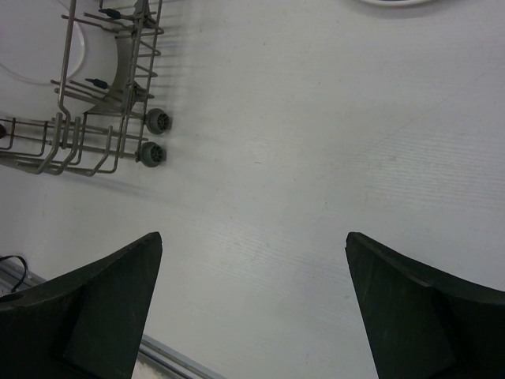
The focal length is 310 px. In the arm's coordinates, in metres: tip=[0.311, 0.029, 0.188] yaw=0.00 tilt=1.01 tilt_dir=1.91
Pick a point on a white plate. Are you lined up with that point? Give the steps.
White plate: pixel (32, 24)
Spot straight below the gripper: (342, 228)
Error right in the image ≈ -0.346 m
Error up in the image ≈ 0.255 m
Image right, in the arm's axes = (cos(yaw), sin(yaw)) = (cos(0.00), sin(0.00)) = (1.000, 0.000)
Image up, in the arm's axes = (-sin(yaw), cos(yaw)) = (0.000, 1.000)
Move = error right * image right + error up * image up = -0.346 * (1.000, 0.000) + 0.255 * (0.000, 1.000) = (-0.346, 0.255) m
New position = tip + move = (0.311, 0.029) + (-0.346, 0.255) = (-0.035, 0.284) m
Length of the move = sqrt((-0.346)^2 + 0.255^2) = 0.430 m
Lined up (within 0.02 m)? 0.430 >= 0.02, so no
